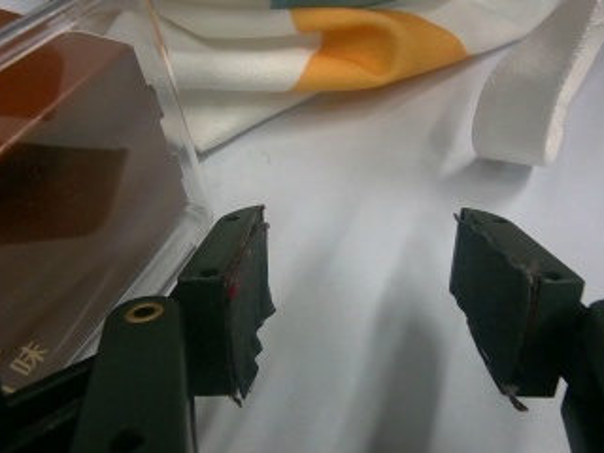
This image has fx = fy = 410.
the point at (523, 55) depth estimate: 11.4 centimeters.
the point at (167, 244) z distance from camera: 12.4 centimeters.
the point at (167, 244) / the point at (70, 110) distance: 5.2 centimeters.
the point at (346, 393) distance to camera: 10.5 centimeters.
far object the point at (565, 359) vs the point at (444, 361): The point at (444, 361).
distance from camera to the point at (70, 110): 7.9 centimeters.
